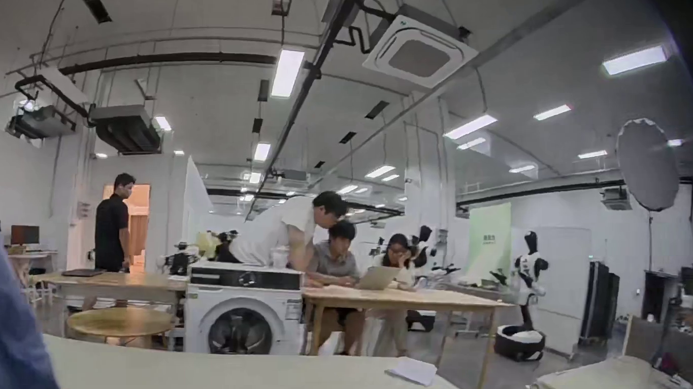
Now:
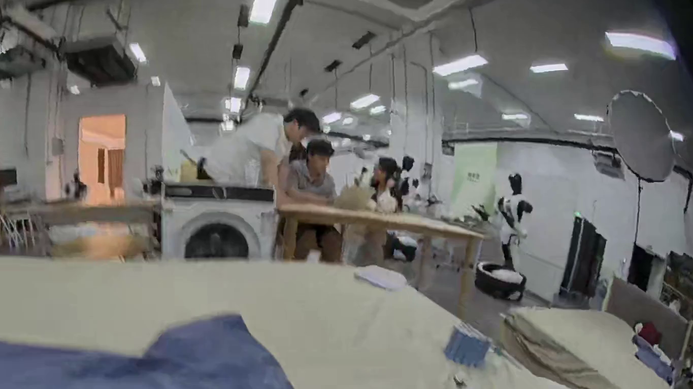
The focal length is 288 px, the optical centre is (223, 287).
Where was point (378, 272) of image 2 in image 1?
[410, 365]
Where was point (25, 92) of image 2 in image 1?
[54, 153]
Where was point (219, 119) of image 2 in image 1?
[238, 191]
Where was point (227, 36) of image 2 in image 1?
[248, 110]
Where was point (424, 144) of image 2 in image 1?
[439, 209]
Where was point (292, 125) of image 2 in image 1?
[319, 210]
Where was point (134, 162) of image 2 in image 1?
[156, 228]
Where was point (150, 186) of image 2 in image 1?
[172, 260]
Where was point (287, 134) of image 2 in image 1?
[315, 221]
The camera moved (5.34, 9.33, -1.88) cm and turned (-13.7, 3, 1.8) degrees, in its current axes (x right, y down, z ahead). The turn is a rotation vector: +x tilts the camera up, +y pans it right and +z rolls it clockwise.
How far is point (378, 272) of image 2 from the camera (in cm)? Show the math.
Match in image 1: (410, 365)
Lens distortion: too large to triangulate
Estimated depth ≈ 98.4 cm
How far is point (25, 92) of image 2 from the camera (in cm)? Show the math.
Match in image 1: (54, 153)
Lens distortion: too large to triangulate
Estimated depth ≈ 420.9 cm
